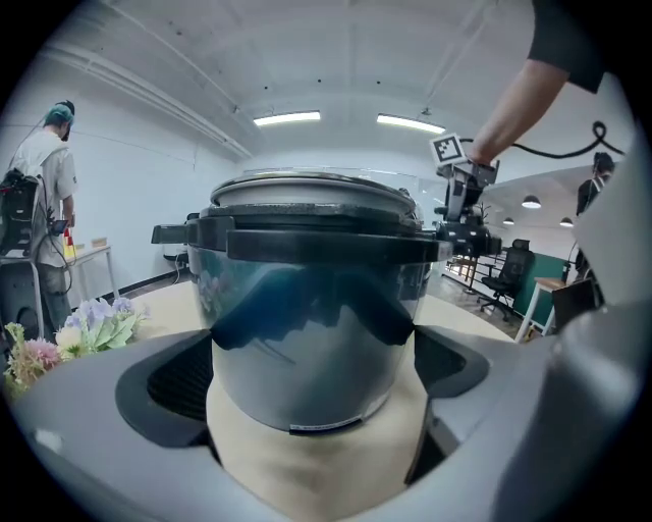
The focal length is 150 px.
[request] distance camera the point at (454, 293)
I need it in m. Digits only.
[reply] 2.68
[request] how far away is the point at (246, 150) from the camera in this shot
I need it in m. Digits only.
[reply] 3.22
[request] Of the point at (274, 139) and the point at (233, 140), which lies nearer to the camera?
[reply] point at (233, 140)
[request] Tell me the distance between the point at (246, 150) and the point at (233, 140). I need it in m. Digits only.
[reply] 0.58
